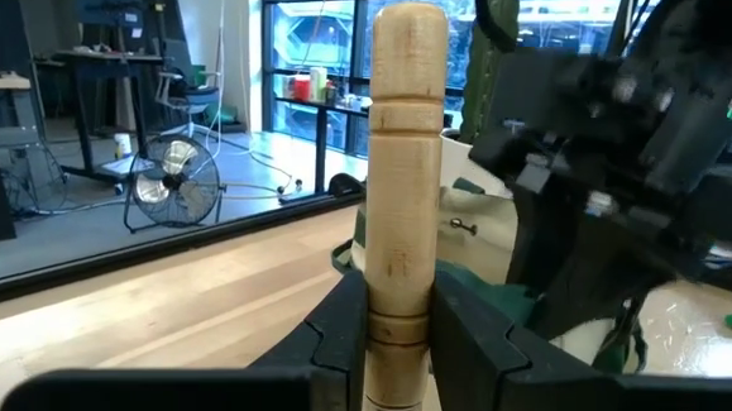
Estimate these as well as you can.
[request] the depth at pixel (627, 143) (inches)? A rough figure will do. Write numbers in words.
[reply] Seven inches
[request] quick q: pixel (20, 310) farther from cam than pixel (125, 43)? Write 1 for yes and 0 for no.
[reply] 0
[request] Is it the case that pixel (454, 287) lies farther from the camera than pixel (38, 19)? Write 1 for yes and 0 for no.
[reply] 0
